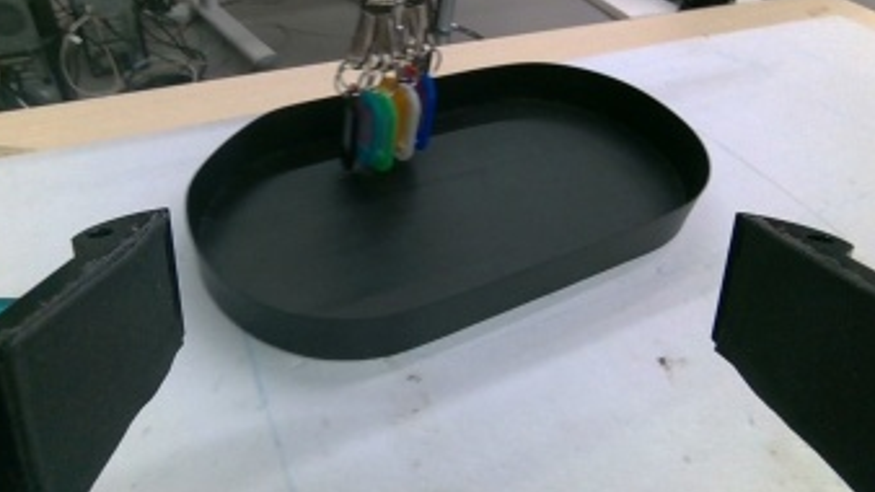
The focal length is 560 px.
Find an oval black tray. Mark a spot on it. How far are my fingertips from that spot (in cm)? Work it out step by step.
Where the fingertips would meet: pixel (438, 239), depth ~ 11.4 cm
Oval black tray: pixel (358, 262), depth ~ 28.2 cm
Ahead = object depth - fingertip depth = 28.2 - 11.4 = 16.8 cm
Right of the fingertips ~ -2.6 cm
Down from the fingertips ~ 2.3 cm
Distance = sqrt(ahead**2 + right**2 + down**2) = sqrt(16.8**2 + (-2.6)**2 + 2.3**2) = 17.2 cm
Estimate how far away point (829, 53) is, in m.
0.511
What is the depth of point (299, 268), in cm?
27.5
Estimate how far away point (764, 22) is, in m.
0.592
